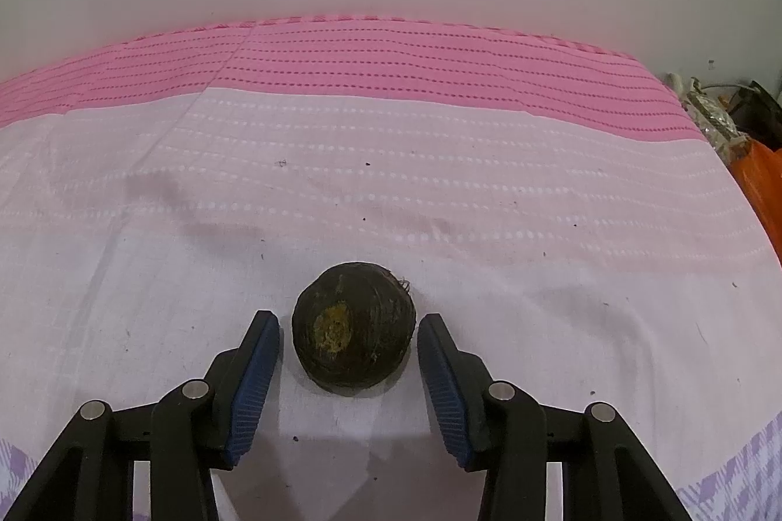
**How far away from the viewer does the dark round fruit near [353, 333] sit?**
The depth is 96 millimeters.

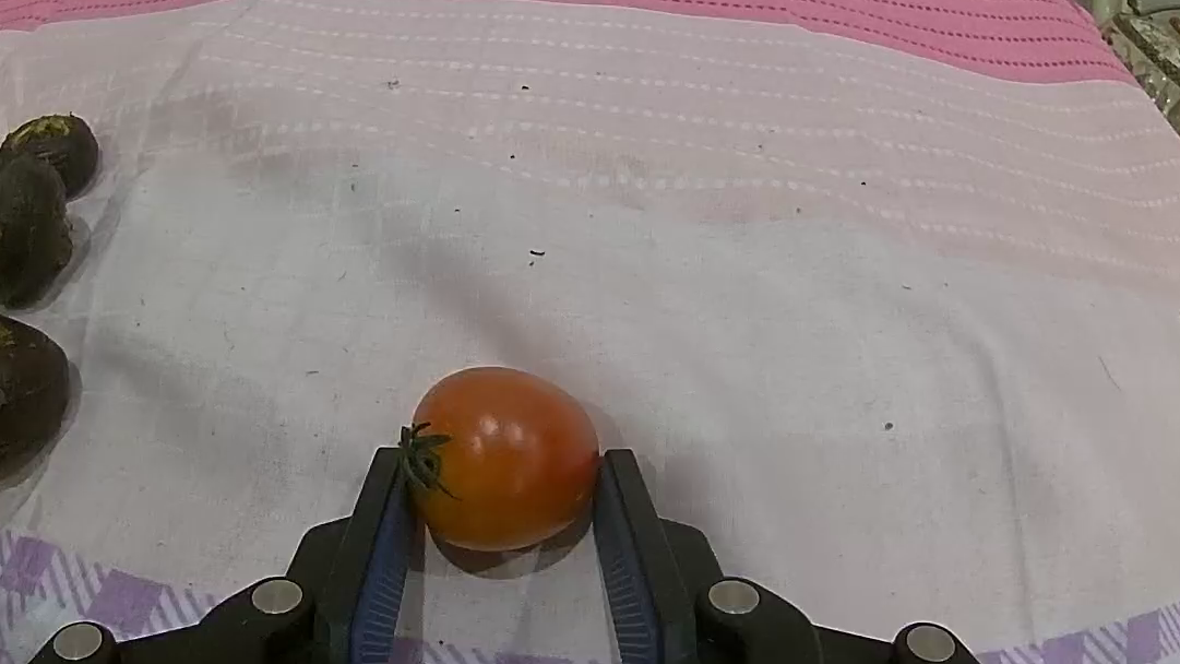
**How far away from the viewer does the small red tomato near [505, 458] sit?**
The depth is 103 millimeters.

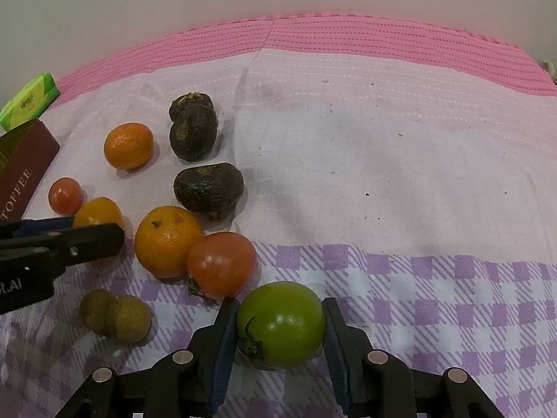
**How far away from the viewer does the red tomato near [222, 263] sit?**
The depth is 118 millimeters.

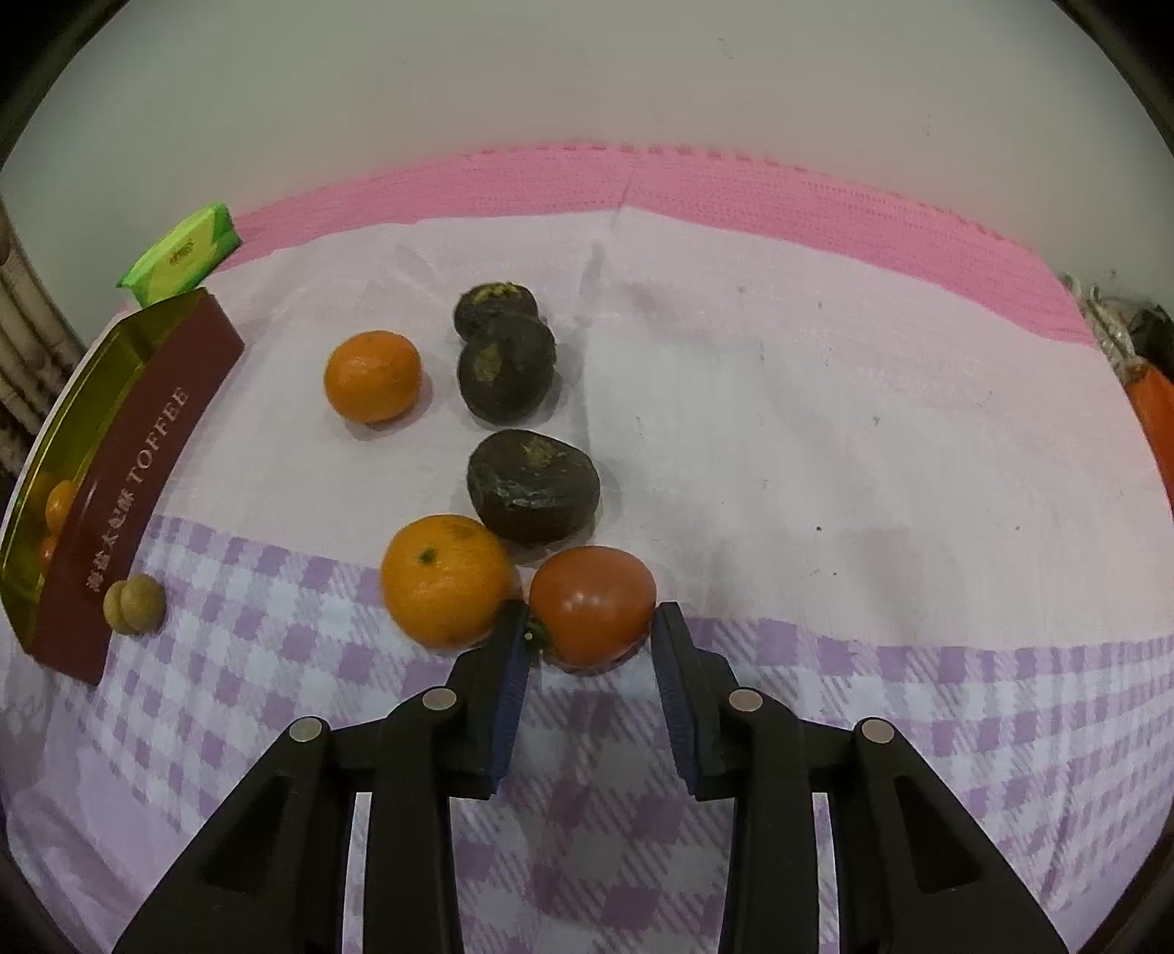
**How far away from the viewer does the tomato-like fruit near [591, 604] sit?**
The depth is 105 millimeters.

